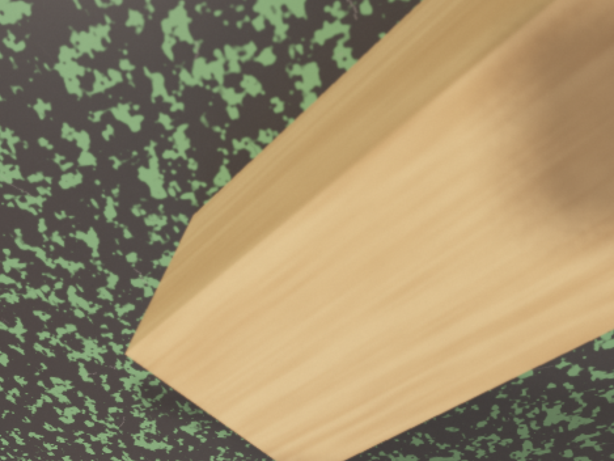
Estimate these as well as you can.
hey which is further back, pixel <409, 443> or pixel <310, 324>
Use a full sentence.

Measured from the camera, the farther of pixel <409, 443> and pixel <310, 324> is pixel <409, 443>.

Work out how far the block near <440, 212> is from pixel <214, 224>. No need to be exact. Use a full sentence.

The Euclidean distance from the block near <440, 212> to pixel <214, 224> measures 5 centimetres.

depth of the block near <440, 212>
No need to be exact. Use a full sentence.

The block near <440, 212> sits 6 centimetres from the camera.

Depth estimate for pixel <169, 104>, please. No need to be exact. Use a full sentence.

Relative to the camera, pixel <169, 104> sits at a depth of 11 centimetres.

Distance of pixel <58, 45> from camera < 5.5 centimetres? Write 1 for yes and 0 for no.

0

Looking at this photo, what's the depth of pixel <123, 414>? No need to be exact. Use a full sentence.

Relative to the camera, pixel <123, 414> sits at a depth of 16 centimetres.

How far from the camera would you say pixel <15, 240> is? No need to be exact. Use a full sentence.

The range from the camera to pixel <15, 240> is 13 centimetres.

